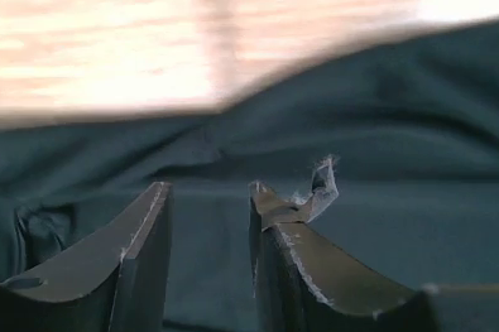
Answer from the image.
Query: Work out how far left or right the dark cloth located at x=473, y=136 is from the claw. A rough figure will do. Say it as you would aloud.
Result: right by one hundred twenty-three millimetres
Query: Advance the TCP 90 millimetres along its approach direction: would it remain short of the dark cloth?
Result: no
